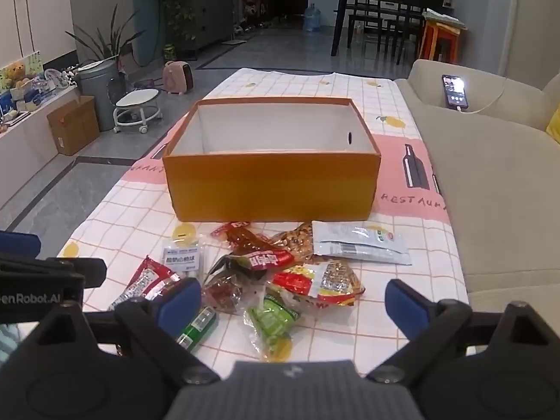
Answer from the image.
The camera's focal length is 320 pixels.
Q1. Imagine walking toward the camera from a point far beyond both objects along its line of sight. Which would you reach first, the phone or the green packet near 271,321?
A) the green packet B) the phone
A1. B

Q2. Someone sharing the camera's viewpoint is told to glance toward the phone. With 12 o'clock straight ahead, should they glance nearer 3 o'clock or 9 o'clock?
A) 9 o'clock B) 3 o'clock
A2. B

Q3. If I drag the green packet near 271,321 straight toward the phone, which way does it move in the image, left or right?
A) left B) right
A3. B

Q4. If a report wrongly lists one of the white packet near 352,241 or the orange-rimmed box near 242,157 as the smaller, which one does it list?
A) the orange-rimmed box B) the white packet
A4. A

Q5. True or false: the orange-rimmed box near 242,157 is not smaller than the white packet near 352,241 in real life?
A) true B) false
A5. A

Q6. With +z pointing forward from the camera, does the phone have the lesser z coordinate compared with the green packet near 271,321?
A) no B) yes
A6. A

